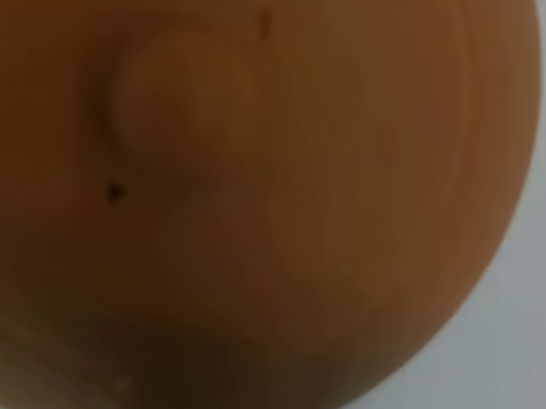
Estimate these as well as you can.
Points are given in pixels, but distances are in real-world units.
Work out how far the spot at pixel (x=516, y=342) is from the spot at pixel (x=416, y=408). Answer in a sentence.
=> It's about 6 centimeters.
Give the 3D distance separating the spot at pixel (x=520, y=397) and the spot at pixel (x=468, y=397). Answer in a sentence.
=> They're about 2 centimeters apart.
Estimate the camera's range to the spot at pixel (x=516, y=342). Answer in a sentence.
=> Its depth is about 41 centimeters.
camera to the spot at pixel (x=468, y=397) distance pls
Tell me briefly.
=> Close to 42 centimeters.
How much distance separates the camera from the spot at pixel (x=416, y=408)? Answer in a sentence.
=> I'd say 44 centimeters.
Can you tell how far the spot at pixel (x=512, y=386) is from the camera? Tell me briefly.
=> Looks like 42 centimeters.
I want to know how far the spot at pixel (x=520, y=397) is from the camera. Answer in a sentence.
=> I'd estimate 42 centimeters.
